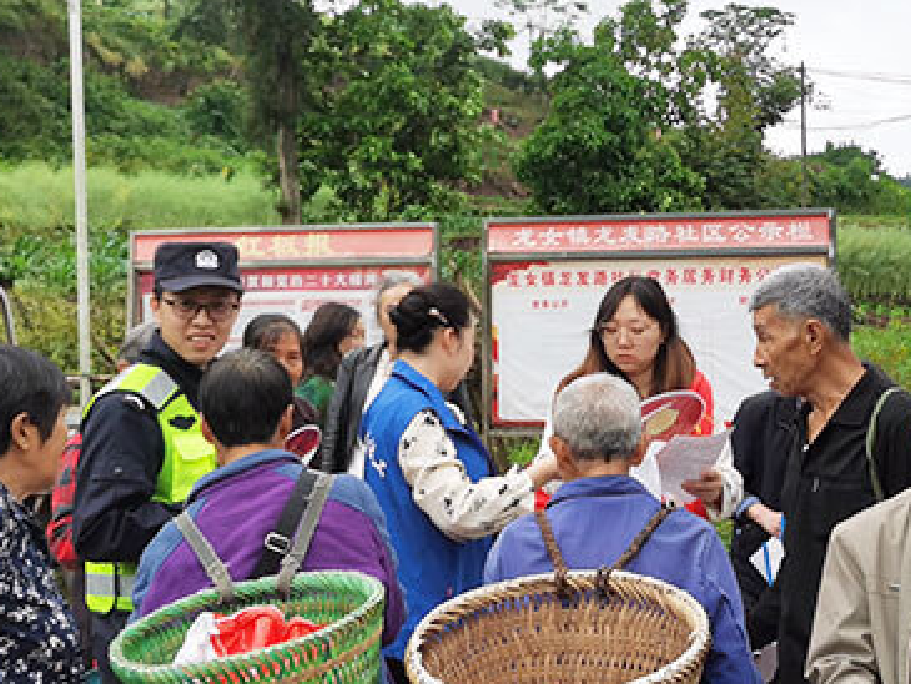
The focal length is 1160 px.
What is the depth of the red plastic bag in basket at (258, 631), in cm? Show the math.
Endpoints: (214, 651), (318, 624)
Real span ~ 18.4 cm
Span in pixels = sqrt((318 - 214)**2 + (651 - 624)**2) = 107 px
Depth = focal length * real span / span in pixels = 1160 * 18.4 / 107 = 199.5 cm
